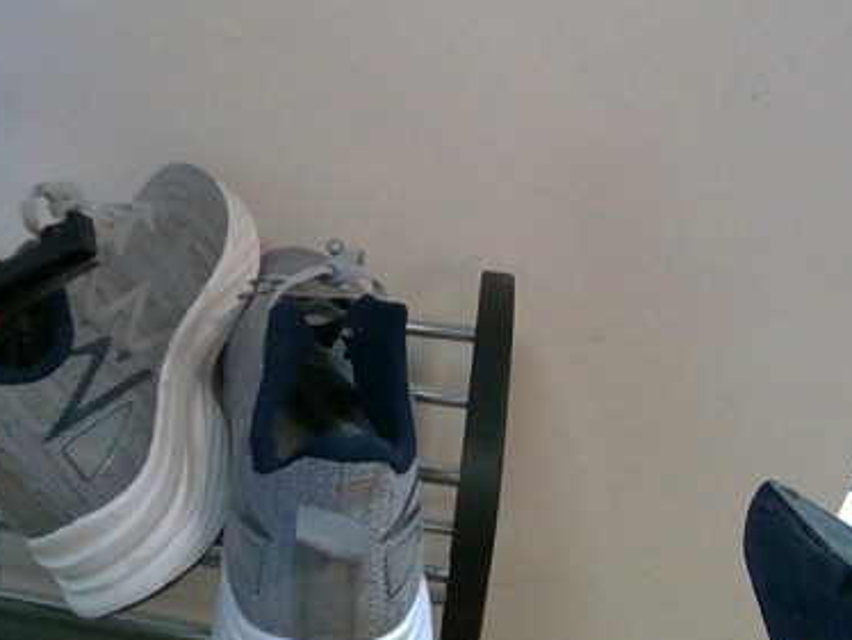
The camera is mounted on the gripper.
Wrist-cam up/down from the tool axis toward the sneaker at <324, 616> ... Down
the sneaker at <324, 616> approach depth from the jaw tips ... 14 centimeters
